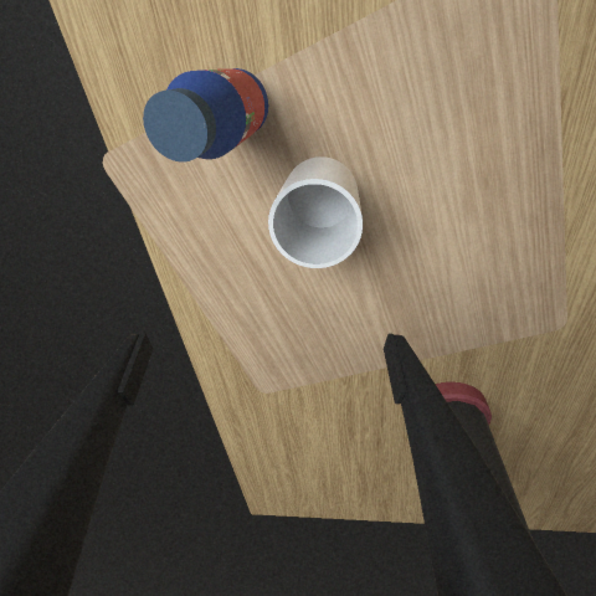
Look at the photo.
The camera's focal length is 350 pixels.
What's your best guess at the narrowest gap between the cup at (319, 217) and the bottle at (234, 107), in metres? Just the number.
0.037
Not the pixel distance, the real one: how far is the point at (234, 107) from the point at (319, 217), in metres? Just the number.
0.129
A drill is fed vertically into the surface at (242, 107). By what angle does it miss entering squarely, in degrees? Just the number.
89
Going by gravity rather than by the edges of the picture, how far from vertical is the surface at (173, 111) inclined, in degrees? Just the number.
90
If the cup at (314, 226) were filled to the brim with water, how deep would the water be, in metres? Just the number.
0.064
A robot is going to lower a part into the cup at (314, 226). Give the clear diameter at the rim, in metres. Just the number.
0.057
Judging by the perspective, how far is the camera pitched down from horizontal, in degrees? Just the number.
55
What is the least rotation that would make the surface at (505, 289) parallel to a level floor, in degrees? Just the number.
0
